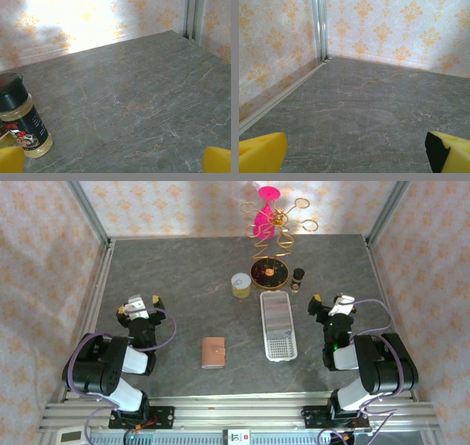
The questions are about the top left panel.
Operator: Which way is the black-capped spice bottle near [16, 115] from the fingertips, left or right, and how far, in cm?
Robot: Left 10.2 cm.
Operator: Would the hand remain short of the black-capped spice bottle near [16, 115] following a 6 cm forward move along its axis? Reply YES or NO.
Robot: YES.
